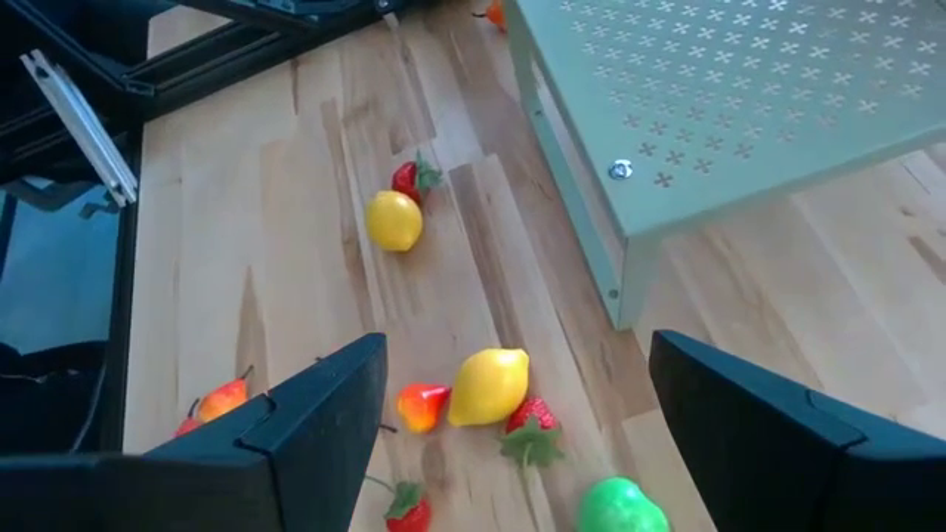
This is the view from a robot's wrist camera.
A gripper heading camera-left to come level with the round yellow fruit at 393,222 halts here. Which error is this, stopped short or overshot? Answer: stopped short
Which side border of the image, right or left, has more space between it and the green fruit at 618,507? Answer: left
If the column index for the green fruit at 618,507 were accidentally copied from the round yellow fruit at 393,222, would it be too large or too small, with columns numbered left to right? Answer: too small
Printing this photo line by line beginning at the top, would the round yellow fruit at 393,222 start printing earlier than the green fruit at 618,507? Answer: yes
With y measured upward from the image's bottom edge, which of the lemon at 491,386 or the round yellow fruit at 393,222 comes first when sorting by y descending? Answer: the round yellow fruit
